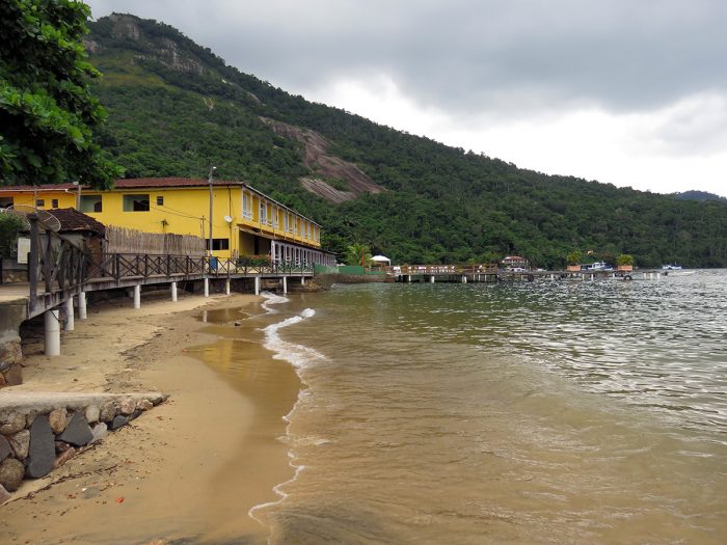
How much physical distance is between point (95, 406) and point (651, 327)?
64.7 feet

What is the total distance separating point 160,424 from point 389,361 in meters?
6.06

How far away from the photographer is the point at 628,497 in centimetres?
461

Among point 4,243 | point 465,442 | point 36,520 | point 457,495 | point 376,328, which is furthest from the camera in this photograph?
point 376,328

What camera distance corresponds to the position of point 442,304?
96.7 ft

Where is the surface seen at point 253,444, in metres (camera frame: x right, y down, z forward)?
(-1.39, 2.19, 5.74)

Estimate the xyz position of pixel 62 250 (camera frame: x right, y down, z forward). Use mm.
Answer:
(-6505, -472, 9789)

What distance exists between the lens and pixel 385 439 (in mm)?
5973

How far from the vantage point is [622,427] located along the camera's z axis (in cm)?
659

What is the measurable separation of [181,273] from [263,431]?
1986 centimetres

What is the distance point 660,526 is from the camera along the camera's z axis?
4086mm

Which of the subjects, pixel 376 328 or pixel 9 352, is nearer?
pixel 9 352

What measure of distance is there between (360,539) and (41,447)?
3.33m

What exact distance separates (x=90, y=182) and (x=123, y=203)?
3090cm

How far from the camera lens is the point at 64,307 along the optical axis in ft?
39.2

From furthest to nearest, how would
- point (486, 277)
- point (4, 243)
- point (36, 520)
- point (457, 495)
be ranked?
point (486, 277) → point (4, 243) → point (457, 495) → point (36, 520)

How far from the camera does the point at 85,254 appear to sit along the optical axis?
1380 centimetres

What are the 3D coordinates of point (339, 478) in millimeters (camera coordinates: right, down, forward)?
(-263, 2212, 4867)

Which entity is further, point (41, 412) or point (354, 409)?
point (354, 409)

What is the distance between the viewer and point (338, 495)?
4492mm

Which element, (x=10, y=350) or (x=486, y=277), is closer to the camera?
(x=10, y=350)

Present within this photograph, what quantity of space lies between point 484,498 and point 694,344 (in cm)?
1337

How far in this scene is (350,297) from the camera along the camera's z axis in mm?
35438
